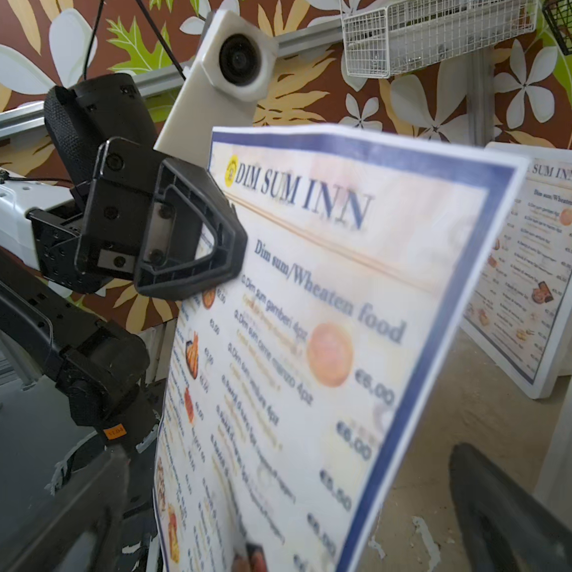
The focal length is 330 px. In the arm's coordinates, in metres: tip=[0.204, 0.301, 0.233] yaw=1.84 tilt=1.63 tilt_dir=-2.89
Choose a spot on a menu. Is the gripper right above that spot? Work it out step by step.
Menu: at (528, 269)
Spot straight below the gripper: (288, 464)
Error right in the image ~ 0.224 m
Error up in the image ~ 0.245 m
Image right, in the arm's axes = (cos(yaw), sin(yaw)) = (cos(1.84), sin(1.84)) = (-0.266, 0.964)
Image up, in the arm's axes = (-sin(yaw), cos(yaw)) = (-0.964, -0.266)
Move = error right * image right + error up * image up = 0.224 * (-0.266, 0.964) + 0.245 * (-0.964, -0.266) = (-0.296, 0.151) m
Target = tip + move = (0.204, 0.301) + (-0.296, 0.151) = (-0.092, 0.452) m
Length of the move = sqrt((-0.296)**2 + 0.151**2) = 0.332 m
Lined up (within 0.02 m)? 0.332 >= 0.02, so no
